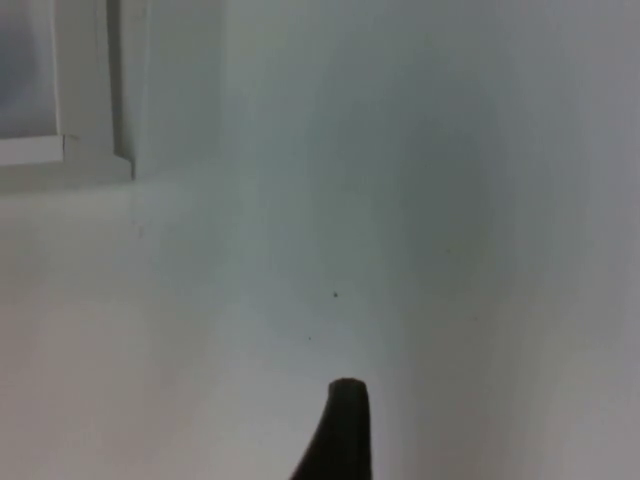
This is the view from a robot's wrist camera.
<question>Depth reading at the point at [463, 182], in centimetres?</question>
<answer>32.7</answer>
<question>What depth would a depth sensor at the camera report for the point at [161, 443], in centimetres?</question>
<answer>33.1</answer>
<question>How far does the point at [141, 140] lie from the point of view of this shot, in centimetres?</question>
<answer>34.6</answer>
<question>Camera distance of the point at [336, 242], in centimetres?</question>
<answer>33.1</answer>
